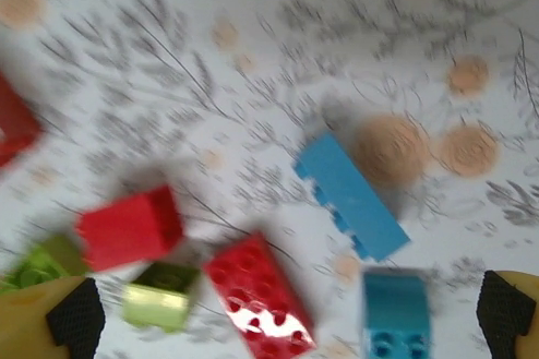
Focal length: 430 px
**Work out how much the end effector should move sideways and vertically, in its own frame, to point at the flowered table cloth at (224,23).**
left 1.3 in, up 1.1 in

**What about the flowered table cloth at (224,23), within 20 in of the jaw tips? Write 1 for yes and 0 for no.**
1

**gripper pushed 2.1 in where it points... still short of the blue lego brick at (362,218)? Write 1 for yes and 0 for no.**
1

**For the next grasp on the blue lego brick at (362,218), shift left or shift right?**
right

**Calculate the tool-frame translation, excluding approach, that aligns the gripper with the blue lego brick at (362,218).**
right 1.4 in, down 1.9 in

